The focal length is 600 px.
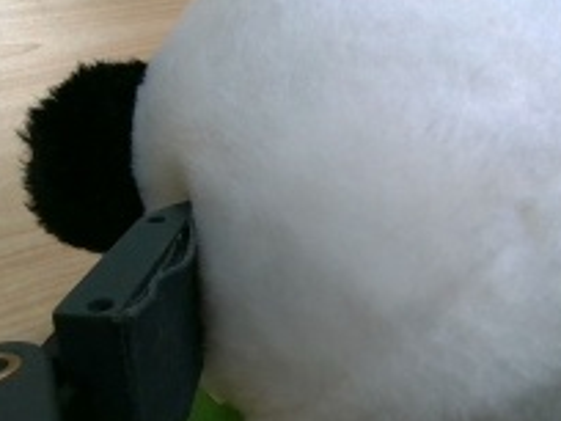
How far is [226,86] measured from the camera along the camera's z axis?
0.108 m

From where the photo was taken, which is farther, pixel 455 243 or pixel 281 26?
pixel 281 26

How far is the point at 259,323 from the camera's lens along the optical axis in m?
0.092

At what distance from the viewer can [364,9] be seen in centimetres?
9.8

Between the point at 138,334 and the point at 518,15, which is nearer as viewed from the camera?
the point at 138,334

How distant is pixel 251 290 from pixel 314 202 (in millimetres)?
17

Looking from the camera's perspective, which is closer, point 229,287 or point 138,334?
point 138,334

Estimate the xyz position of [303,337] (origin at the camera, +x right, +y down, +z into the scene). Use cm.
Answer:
(0.4, 2.1, 9.9)

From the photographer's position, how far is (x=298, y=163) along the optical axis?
0.097 m

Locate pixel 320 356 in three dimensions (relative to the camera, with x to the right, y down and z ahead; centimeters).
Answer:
(0.7, 2.4, 9.8)

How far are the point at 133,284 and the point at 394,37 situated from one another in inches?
2.18

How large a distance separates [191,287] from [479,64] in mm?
56

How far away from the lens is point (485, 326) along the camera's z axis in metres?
0.082

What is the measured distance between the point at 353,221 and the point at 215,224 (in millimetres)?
21

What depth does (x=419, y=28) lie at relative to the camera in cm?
9.4

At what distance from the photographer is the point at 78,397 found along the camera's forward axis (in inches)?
2.81

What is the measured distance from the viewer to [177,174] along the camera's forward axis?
0.335 feet

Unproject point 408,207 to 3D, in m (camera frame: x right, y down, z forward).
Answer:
(0.018, 0.000, 0.083)

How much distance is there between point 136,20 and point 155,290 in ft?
0.606

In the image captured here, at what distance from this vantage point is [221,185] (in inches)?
3.68
